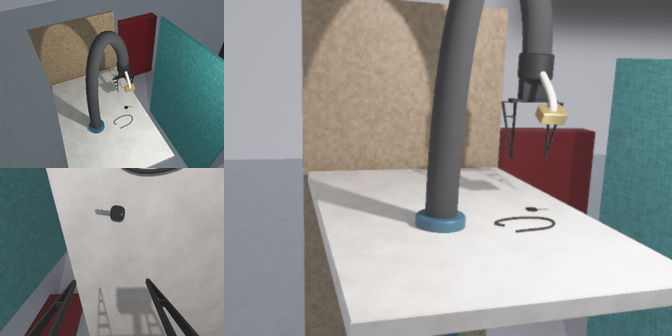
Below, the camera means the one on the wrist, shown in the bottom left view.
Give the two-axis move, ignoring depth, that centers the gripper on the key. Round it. right 1 centimetre, up 6 centimetres
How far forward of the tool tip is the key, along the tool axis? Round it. 9 centimetres
